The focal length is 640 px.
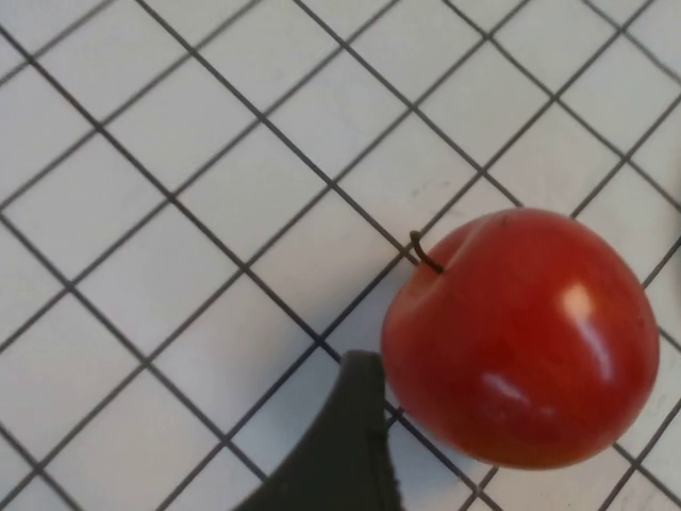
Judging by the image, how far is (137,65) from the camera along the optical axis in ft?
0.79

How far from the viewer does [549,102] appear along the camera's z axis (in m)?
0.26

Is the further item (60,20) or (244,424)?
(60,20)

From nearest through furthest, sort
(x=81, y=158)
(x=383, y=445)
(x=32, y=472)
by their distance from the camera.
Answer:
(x=383, y=445)
(x=32, y=472)
(x=81, y=158)

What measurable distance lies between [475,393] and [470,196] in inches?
4.42

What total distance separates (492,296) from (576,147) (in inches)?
5.18

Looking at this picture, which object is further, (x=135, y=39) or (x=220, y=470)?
(x=135, y=39)

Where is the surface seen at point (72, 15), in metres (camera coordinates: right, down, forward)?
(-0.099, -0.093, 0.243)

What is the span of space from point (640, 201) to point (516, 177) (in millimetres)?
49

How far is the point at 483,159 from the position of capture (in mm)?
247

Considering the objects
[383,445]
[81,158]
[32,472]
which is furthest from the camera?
[81,158]

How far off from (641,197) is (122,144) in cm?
19.7

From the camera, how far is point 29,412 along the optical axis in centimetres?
21.5

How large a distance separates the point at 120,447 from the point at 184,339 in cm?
4.1

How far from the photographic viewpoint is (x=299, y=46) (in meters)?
0.25

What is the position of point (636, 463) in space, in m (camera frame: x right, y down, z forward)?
(0.106, 0.071, 0.229)

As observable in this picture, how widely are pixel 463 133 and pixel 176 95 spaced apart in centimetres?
11.0

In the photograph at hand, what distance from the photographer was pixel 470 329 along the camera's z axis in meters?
0.15

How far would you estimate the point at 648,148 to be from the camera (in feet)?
0.84

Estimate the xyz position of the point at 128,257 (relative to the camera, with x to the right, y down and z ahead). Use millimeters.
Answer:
(-73, -3, 226)

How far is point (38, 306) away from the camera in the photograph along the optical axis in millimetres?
223

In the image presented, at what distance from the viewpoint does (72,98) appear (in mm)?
237

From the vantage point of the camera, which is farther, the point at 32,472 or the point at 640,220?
the point at 640,220
